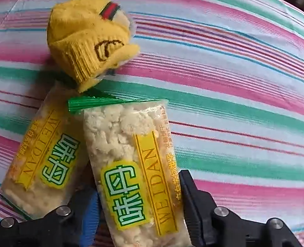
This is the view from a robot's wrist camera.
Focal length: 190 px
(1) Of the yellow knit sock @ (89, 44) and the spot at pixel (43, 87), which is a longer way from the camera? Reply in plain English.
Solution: When the yellow knit sock @ (89, 44) and the spot at pixel (43, 87) are compared by camera distance, the farther is the spot at pixel (43, 87).
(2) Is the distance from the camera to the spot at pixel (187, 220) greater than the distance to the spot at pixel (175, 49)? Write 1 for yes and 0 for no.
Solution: 0
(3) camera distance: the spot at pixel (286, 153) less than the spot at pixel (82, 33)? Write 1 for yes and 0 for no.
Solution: 0
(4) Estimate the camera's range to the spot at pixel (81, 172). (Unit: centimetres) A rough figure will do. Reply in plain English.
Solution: By my estimate, the spot at pixel (81, 172) is 11 centimetres from the camera.
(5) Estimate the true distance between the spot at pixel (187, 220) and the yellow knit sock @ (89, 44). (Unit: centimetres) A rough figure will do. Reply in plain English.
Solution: The distance from the spot at pixel (187, 220) to the yellow knit sock @ (89, 44) is 11 centimetres.
